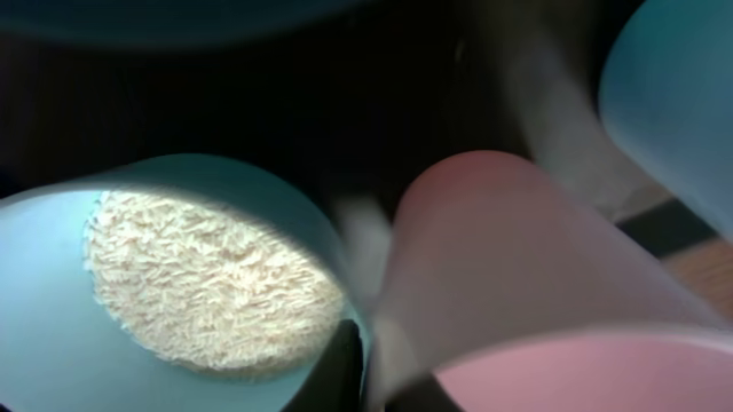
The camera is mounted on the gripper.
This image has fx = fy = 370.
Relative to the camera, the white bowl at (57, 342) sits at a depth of 13.2 cm.
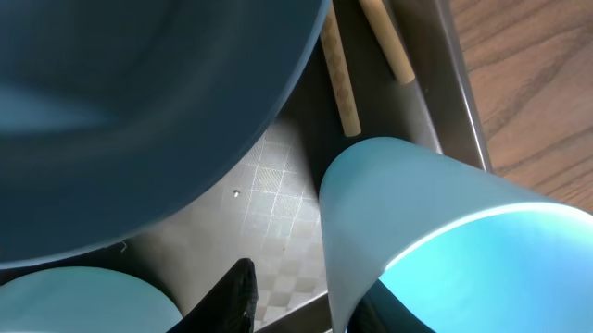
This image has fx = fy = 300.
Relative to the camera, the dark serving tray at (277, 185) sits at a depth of 14.7 cm.
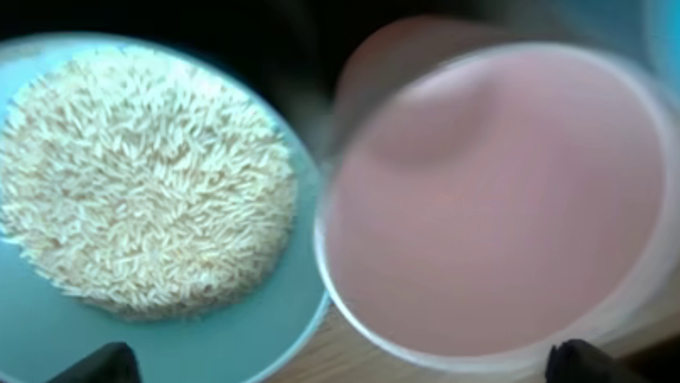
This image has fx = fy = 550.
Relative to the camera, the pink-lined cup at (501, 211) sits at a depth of 15.2 cm.
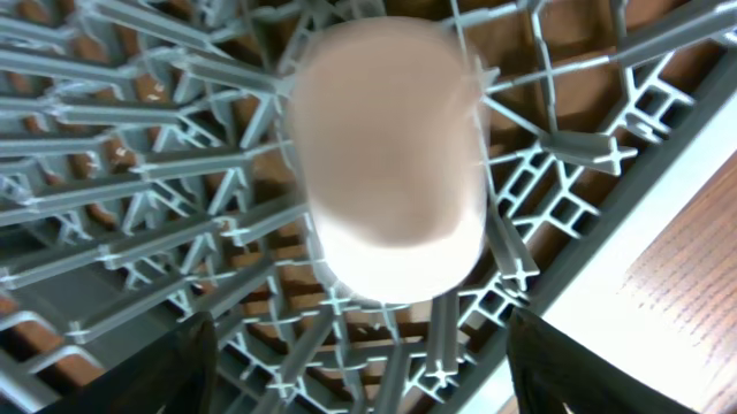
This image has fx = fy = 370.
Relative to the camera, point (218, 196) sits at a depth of 24.9 cm.
